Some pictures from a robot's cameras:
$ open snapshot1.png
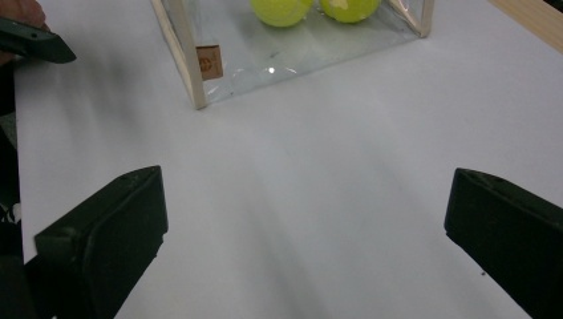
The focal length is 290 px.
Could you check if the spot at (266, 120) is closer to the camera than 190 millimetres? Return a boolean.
False
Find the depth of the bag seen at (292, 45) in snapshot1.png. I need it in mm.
294 millimetres
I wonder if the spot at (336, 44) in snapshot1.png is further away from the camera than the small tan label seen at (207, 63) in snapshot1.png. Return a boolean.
True
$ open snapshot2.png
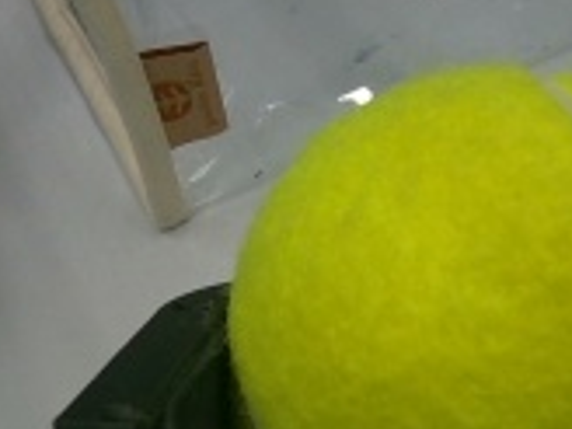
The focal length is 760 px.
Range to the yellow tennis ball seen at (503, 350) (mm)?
62 millimetres
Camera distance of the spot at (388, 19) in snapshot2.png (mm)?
285 millimetres
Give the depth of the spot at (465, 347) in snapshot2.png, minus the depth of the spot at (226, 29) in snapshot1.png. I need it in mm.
-244 millimetres
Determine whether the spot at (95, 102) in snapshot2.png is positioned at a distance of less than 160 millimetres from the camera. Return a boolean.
False
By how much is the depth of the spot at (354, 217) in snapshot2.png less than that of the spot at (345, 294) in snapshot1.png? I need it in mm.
112 millimetres
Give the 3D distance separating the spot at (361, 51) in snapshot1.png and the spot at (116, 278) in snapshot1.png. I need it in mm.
289 millimetres
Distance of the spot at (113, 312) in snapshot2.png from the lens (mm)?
229 millimetres
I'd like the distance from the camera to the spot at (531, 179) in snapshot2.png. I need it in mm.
66 millimetres
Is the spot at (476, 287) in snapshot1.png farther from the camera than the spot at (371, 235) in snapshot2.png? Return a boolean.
True
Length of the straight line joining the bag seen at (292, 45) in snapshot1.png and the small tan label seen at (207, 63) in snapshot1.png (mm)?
107 millimetres
